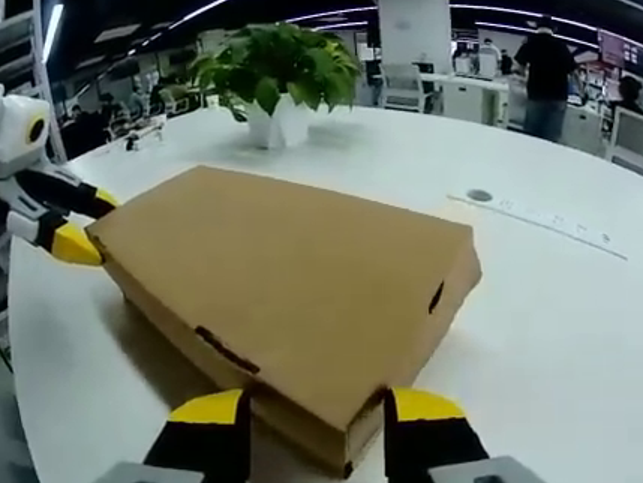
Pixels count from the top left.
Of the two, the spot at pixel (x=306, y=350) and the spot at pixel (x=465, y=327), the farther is the spot at pixel (x=465, y=327).
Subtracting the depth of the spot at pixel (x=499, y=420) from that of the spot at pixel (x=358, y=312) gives -29 millimetres.
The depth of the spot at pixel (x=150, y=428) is 170 millimetres.
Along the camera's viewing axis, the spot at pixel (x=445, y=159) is 575 millimetres out.
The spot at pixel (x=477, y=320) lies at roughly 237 millimetres from the camera.
